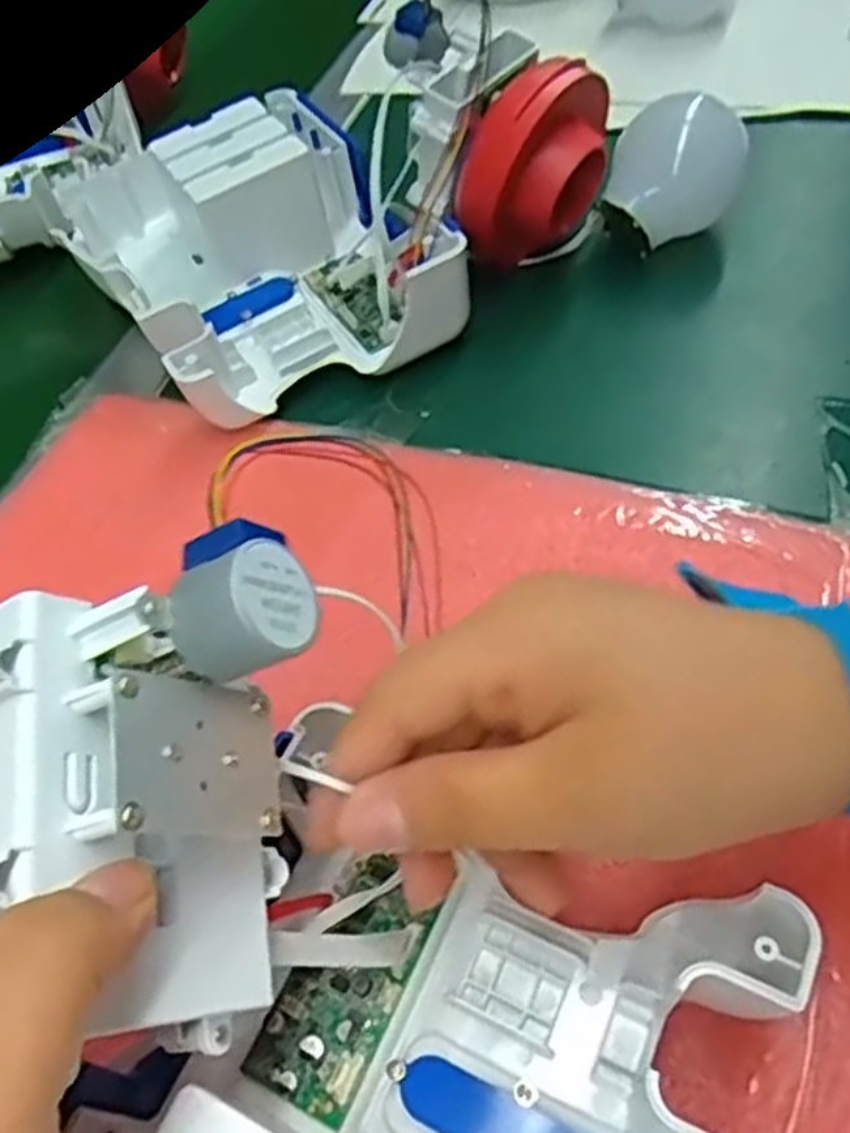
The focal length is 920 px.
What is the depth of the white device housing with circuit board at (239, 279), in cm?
43.7
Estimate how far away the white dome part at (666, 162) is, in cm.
42.6
